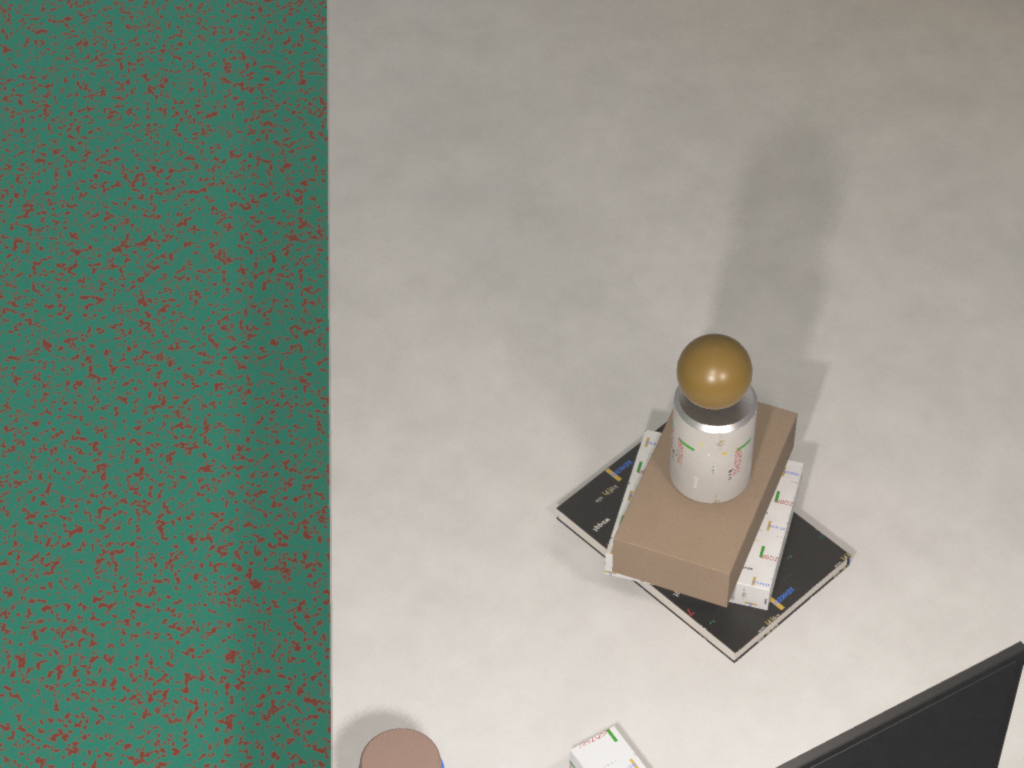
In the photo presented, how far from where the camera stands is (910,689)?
237.9 centimetres

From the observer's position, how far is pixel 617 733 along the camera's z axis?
90.95 inches

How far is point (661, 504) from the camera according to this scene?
2.389 metres

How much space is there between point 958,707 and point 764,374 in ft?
2.742

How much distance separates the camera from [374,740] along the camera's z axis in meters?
2.193

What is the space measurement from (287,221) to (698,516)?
143.5 cm

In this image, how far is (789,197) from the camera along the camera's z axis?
2.778 meters

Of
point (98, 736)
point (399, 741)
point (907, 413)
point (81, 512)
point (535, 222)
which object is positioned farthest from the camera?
point (81, 512)

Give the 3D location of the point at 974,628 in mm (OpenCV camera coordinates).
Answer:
(426, 225, 2421)

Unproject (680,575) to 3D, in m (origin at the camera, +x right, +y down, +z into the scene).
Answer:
(0.152, 0.172, 2.368)

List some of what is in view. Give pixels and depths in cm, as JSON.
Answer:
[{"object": "can", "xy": [712, 448], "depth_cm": 232.3}]

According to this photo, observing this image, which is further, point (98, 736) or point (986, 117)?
point (98, 736)

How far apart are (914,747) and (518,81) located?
1.247 metres

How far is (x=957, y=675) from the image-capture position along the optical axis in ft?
5.902

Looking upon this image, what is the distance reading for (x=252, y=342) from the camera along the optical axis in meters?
3.541

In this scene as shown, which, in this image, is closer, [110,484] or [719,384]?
[719,384]

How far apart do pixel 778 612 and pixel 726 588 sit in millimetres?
83

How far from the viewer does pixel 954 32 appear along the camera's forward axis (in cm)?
294.0
